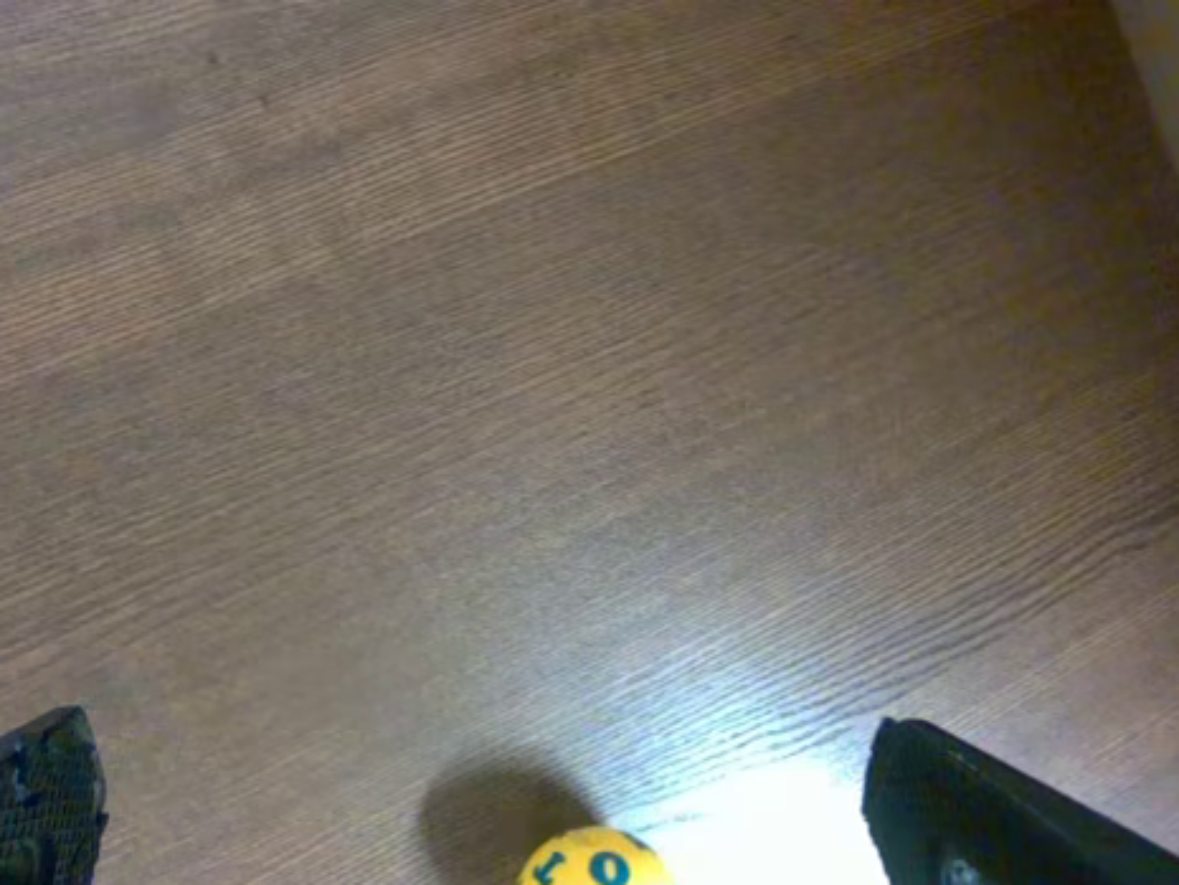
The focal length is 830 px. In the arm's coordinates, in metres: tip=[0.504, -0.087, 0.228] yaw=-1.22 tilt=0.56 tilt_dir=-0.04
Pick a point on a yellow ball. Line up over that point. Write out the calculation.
Yellow ball: pixel (594, 873)
Spot straight below the gripper: (359, 591)
Gap right in the picture ≈ 0.079 m
Gap up in the picture ≈ -0.094 m
Picture right, in the arm's axes = (cos(yaw), sin(yaw)) = (cos(-1.22), sin(-1.22)) = (0.344, -0.939)
Picture up, in the arm's axes = (-sin(yaw), cos(yaw)) = (0.939, 0.344)
Move = gap right × picture right + gap up × picture up = 0.079 × (0.344, -0.939) + (-0.094) × (0.939, 0.344) = (-0.061, -0.107) m
Target = tip + move = (0.504, -0.087) + (-0.061, -0.107) = (0.443, -0.194) m
Length of the move = √((-0.061)² + (-0.107)²) = 0.123 m
Already lined up (within 0.02 m)? 0.123 ≥ 0.02, so no
